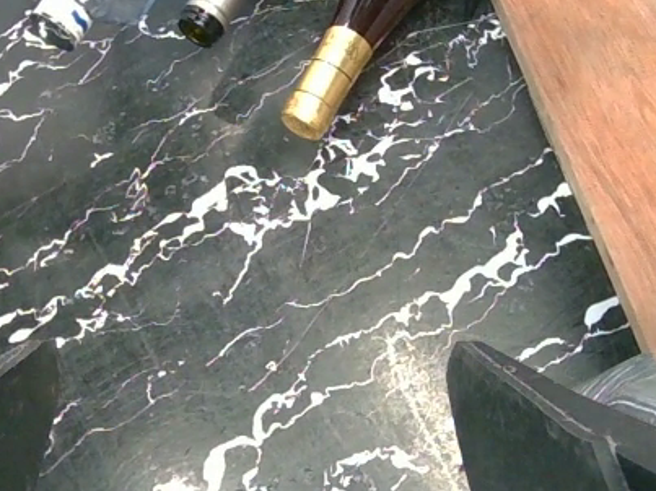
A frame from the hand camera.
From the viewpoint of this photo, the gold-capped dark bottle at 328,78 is 41.1 cm away.
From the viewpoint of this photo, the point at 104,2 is 43.3 cm away.
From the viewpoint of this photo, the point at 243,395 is 40.6 cm away.
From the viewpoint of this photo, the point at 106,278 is 43.6 cm away.
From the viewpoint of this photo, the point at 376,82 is 46.9 cm away.
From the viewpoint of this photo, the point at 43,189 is 45.9 cm away.
